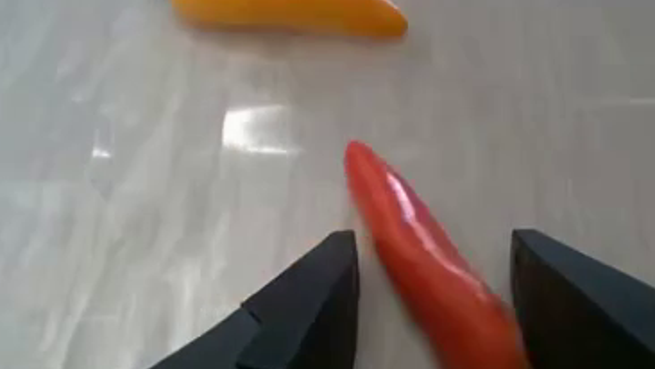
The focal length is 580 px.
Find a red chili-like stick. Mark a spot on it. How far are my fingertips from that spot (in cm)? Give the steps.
Where the fingertips would meet: pixel (431, 264), depth ≈ 11.0 cm
Red chili-like stick: pixel (466, 319), depth ≈ 9.5 cm
Ahead = object depth - fingertip depth = 9.5 - 11.0 = -1.5 cm
Right of the fingertips ≈ 0.4 cm
Down from the fingertips ≈ 0.6 cm
Distance = √(ahead² + right² + down²) = √((-1.5)² + 0.4² + 0.6²) = 1.7 cm
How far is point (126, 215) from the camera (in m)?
0.12
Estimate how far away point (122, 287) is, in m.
0.11
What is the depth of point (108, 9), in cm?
14.1
